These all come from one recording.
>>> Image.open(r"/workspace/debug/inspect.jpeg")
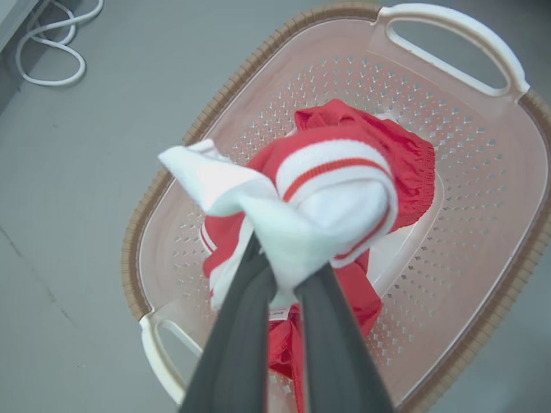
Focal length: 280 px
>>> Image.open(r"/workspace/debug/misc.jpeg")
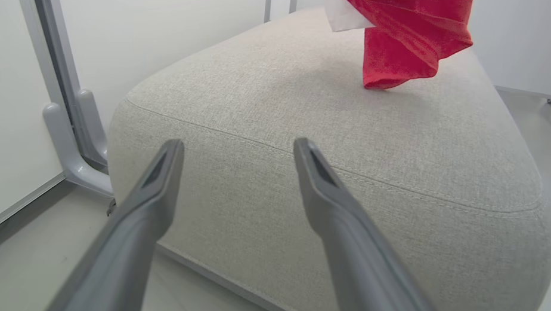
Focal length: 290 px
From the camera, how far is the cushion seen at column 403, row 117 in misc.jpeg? Approximately 33.4 centimeters.
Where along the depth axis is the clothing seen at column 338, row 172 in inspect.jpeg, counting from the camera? Approximately 8.2 centimeters.
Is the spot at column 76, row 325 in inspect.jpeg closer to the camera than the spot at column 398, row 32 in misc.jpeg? No.
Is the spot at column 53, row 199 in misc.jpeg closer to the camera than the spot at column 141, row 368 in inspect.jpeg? No.
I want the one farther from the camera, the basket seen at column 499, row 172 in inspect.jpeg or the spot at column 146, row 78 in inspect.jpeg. The spot at column 146, row 78 in inspect.jpeg.
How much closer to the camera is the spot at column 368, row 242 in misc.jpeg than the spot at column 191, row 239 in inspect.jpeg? 20.8 centimeters.
